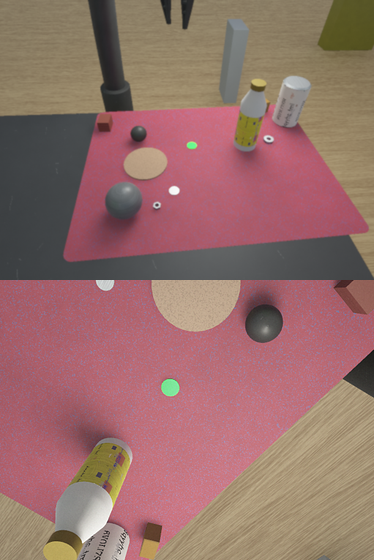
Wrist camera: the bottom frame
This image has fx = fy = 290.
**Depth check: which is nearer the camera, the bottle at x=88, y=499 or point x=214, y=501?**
The bottle at x=88, y=499.

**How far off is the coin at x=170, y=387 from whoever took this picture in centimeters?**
36.5 centimeters.

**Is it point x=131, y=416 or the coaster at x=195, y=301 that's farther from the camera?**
Point x=131, y=416.

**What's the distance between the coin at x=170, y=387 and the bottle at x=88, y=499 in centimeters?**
16.2 centimeters.

